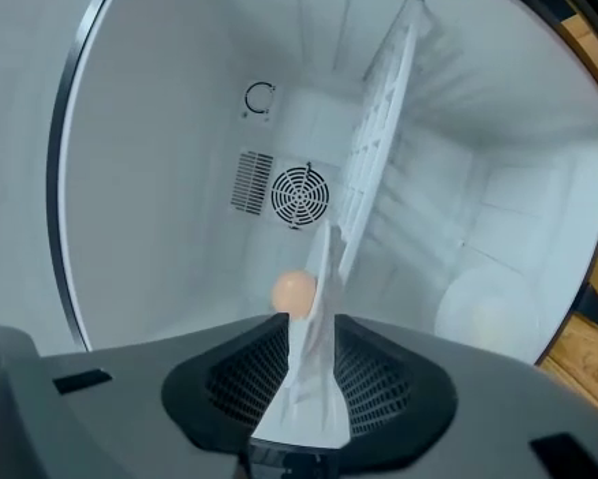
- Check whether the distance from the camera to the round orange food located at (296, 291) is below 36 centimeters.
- Yes
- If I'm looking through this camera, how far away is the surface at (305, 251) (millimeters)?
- Close to 308 millimeters.
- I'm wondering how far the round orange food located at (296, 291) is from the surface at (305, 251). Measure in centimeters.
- Looks like 15.2 centimeters.
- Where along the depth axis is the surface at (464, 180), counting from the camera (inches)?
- That's 10.3 inches.
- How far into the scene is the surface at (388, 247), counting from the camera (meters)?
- The surface at (388, 247) sits about 0.306 meters away.
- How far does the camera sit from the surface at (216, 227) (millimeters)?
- I'd say 302 millimeters.
